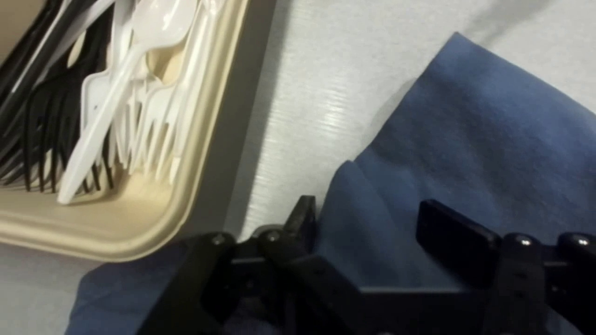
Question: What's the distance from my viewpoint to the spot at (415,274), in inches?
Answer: I'd estimate 6.1 in.

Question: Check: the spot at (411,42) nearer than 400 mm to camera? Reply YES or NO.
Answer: YES

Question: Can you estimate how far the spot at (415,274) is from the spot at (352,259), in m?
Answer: Close to 0.028 m.

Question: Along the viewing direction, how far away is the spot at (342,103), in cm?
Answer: Close to 18.7 cm.

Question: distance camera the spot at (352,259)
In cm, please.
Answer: Close to 15.8 cm.

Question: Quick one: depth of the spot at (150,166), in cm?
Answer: Estimated at 16.5 cm.

